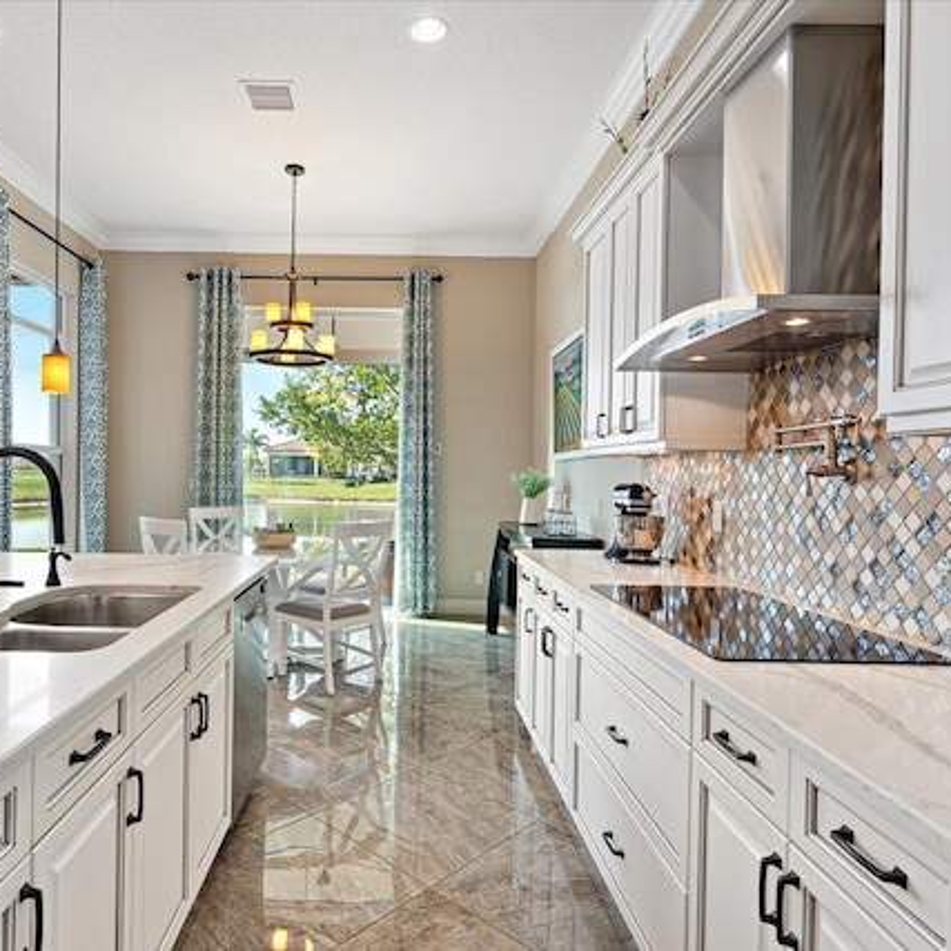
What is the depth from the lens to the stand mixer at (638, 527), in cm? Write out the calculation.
Opposite edges: (635, 482), (635, 562)
Actual size across the view ~ 34.2 cm
Apparent size = 562 - 482 = 80 px
Focal length ~ 710 px
Distance = focal length * actual size / apparent size = 710 * 34.2 / 80 = 303.5 cm
